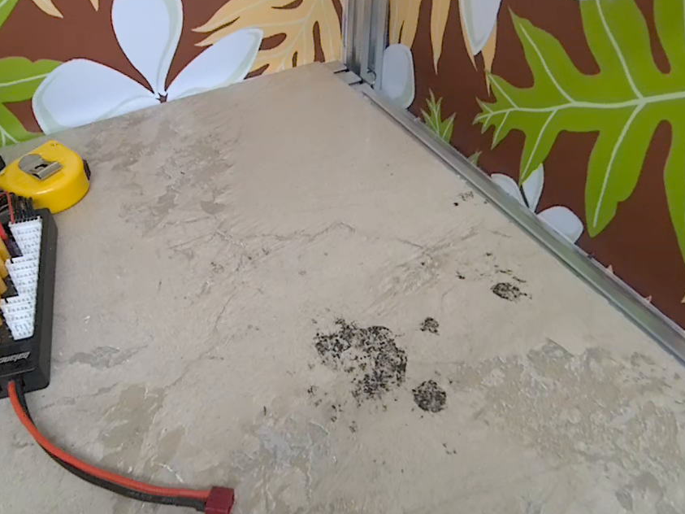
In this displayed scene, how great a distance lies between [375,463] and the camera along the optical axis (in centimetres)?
26.7

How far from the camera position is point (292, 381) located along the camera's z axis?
0.984 ft

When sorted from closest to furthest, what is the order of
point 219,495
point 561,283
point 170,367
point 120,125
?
point 219,495 < point 170,367 < point 561,283 < point 120,125

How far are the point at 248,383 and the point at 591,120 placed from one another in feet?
1.001

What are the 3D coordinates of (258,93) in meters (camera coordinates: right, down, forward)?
(-0.082, -0.144, 0.538)

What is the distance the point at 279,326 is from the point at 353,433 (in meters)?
0.081

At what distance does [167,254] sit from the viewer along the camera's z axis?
0.371 metres

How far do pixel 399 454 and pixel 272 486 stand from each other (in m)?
0.065

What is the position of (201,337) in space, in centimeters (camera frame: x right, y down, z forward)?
(-8.5, 4.6, 32.0)

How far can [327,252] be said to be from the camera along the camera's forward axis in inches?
14.85

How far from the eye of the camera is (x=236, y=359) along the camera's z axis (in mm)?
309

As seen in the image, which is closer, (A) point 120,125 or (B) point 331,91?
(A) point 120,125

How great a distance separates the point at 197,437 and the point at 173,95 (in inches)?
15.11

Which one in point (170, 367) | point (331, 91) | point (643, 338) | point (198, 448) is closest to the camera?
point (198, 448)

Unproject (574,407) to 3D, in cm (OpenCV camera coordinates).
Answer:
(12.3, 7.6, 29.6)

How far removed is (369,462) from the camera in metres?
0.268

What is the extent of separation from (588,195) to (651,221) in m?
0.053

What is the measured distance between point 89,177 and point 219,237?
4.99 inches

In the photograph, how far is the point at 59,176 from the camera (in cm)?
39.5

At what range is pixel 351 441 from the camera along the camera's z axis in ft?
0.902

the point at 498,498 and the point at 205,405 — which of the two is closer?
the point at 498,498

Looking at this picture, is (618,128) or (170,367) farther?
(618,128)

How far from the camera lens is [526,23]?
0.447 metres
